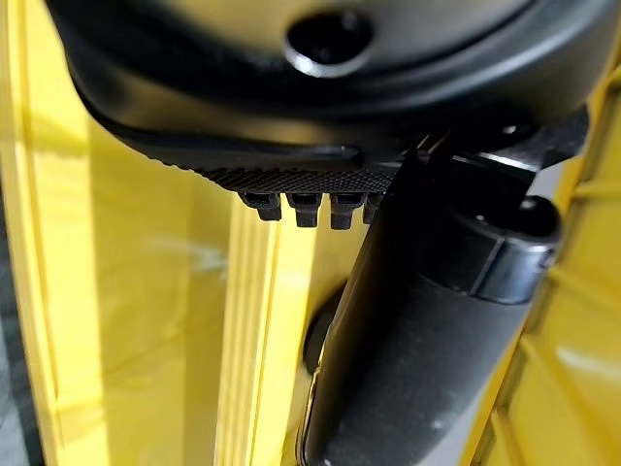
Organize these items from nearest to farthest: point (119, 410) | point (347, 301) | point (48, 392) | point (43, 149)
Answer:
point (347, 301), point (43, 149), point (48, 392), point (119, 410)

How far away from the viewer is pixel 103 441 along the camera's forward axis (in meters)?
0.601

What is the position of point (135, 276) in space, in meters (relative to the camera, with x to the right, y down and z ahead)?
(-0.365, 0.061, 0.568)

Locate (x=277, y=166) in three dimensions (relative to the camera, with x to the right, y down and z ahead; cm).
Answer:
(-1.2, -2.0, 7.4)

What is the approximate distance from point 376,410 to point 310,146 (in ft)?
0.224

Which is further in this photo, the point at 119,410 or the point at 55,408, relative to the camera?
the point at 119,410

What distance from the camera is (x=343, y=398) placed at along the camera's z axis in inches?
3.16

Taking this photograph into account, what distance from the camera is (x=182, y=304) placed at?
2.243 ft

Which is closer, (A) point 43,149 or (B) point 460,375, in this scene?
(B) point 460,375

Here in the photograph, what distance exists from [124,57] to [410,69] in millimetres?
44

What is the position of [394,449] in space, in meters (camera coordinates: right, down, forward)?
(0.019, 0.056, 0.080)

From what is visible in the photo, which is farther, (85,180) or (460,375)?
(85,180)

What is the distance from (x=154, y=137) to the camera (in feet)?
0.201

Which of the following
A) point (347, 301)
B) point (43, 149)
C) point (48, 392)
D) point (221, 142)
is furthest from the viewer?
point (48, 392)

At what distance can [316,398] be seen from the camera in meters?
0.094

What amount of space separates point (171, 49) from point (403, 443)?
0.100 meters

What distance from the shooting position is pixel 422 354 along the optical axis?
0.076m

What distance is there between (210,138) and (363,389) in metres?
0.071

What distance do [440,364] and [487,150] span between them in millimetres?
52

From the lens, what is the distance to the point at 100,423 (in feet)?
1.921

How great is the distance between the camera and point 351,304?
0.085 meters

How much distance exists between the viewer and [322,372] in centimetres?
9.4
